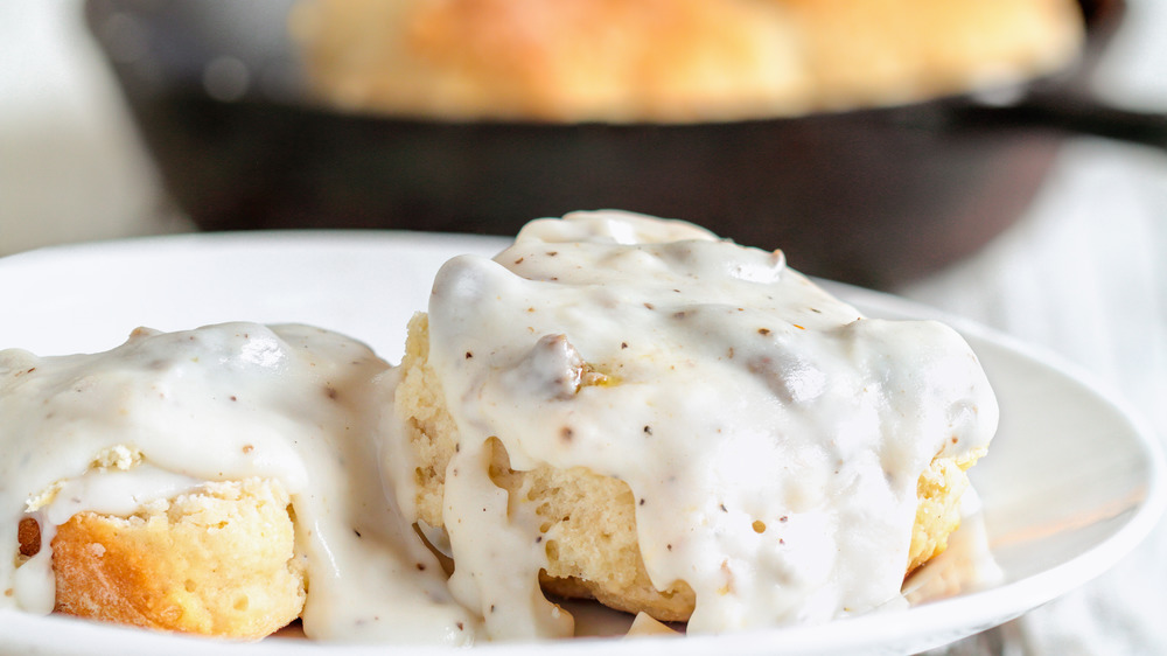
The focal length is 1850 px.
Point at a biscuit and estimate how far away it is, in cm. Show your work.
Location: (606, 506)
Opposite edges: (414, 473), (937, 552)
Span in the image = sqrt((937 - 414)^2 + (552 - 473)^2) = 529 px
Real span ≈ 6.6 cm
Depth = focal length * real span / span in the image = 1850 * 6.6 / 529 = 23.1 cm
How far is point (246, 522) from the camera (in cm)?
22.1
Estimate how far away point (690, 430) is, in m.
0.219
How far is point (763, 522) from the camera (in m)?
0.220
